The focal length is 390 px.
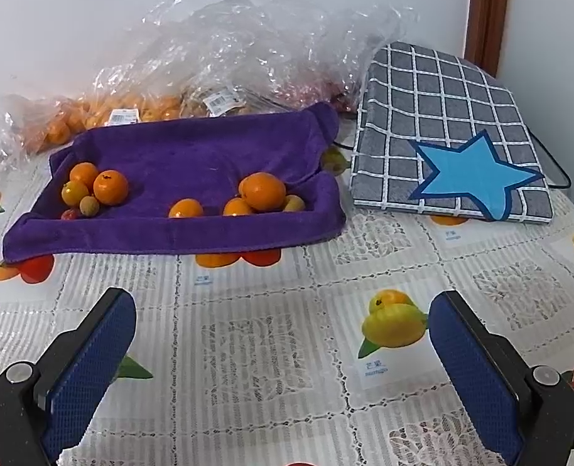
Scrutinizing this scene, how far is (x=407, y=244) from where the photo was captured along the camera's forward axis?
362mm

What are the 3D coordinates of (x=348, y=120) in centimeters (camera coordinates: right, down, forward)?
(9.1, -16.4, 54.5)

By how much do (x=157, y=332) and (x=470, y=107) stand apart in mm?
473

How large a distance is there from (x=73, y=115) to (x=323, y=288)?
51.2 centimetres

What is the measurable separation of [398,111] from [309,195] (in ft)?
0.61

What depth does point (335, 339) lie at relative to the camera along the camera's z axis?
29.5cm

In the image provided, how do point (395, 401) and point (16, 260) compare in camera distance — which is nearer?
point (395, 401)

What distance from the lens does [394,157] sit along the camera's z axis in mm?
434

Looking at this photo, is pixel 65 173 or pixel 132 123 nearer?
pixel 65 173

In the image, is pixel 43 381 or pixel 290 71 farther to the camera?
pixel 290 71

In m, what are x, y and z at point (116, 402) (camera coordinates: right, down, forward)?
(-0.128, 0.133, 0.256)

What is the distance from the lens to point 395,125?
467 mm

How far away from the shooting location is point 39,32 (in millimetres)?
507

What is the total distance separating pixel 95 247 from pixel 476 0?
0.72 m

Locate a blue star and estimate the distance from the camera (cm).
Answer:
[451, 155], 42.8 cm

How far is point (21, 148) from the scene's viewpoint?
0.47 meters

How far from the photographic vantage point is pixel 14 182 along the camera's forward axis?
18.47 inches

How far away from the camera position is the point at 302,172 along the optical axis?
1.454ft
